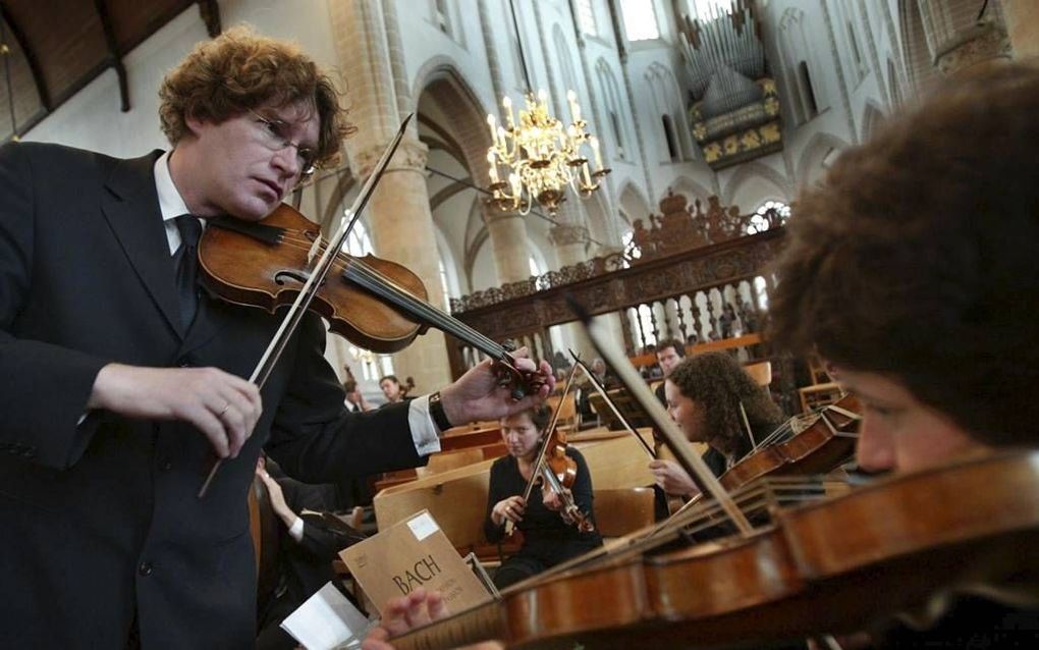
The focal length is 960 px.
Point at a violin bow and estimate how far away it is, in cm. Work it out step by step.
Pixel: (316, 282)
Edges: (198, 494), (409, 113)
Apparent span = √((409 − 198)² + (494 − 113)²) = 436 px
True span ≈ 63.5 cm
Distance from the camera = focal length × true span / apparent span = 960 × 63.5 / 436 = 139.8 cm
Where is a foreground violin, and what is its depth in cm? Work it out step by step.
Pixel: (316, 283)
Edges: (201, 242), (543, 383)
Apparent span = √((543 − 201)² + (383 − 242)²) = 370 px
True span ≈ 58.0 cm
Distance from the camera = focal length × true span / apparent span = 960 × 58.0 / 370 = 150.5 cm
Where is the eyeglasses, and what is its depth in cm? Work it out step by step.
Pixel: (283, 142)
Edges: (247, 108), (314, 170)
Apparent span = √((314 − 247)² + (170 − 108)²) = 91 px
True span ≈ 13.5 cm
Distance from the camera = focal length × true span / apparent span = 960 × 13.5 / 91 = 142.4 cm
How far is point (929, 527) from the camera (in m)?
0.676
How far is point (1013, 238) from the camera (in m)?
0.801
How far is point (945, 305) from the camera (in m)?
0.819
